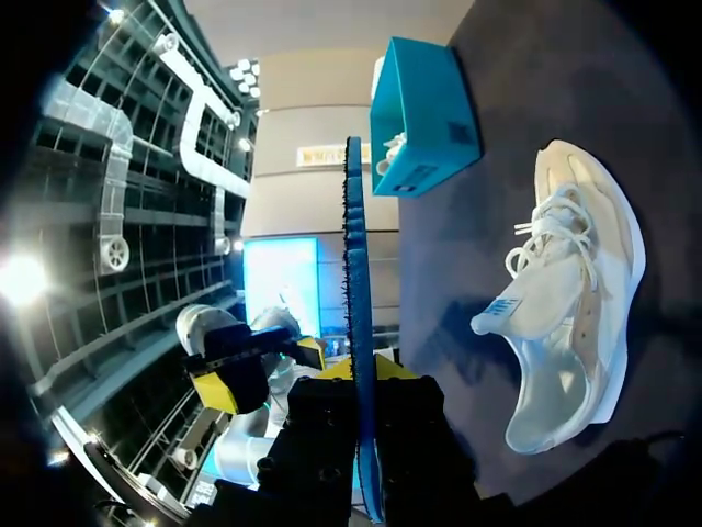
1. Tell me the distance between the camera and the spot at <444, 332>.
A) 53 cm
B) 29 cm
A
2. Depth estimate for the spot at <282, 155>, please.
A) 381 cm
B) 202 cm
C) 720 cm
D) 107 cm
B
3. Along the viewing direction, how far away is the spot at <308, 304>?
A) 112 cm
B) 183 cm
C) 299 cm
B
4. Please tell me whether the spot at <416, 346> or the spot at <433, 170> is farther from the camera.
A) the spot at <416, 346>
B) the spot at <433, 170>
A
